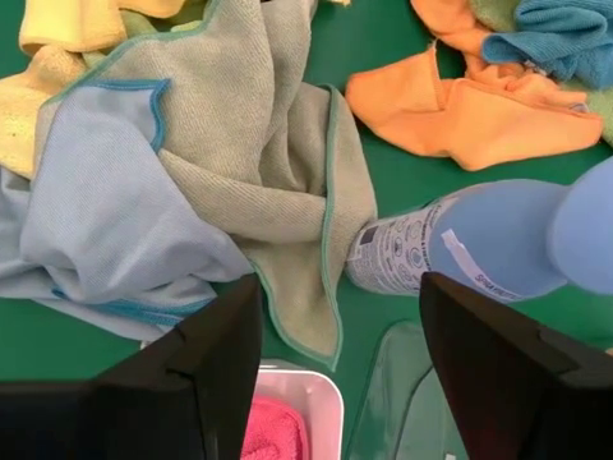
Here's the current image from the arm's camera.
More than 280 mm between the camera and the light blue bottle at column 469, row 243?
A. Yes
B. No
B.

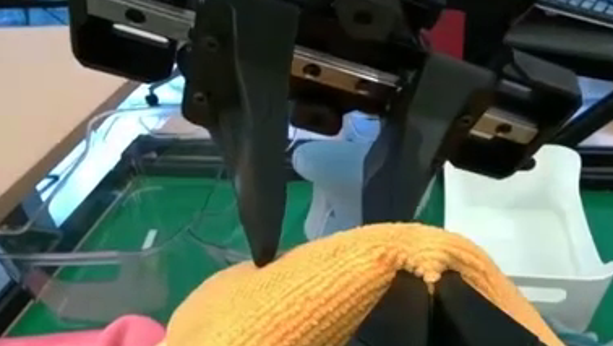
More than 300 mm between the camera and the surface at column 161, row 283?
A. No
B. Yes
B.

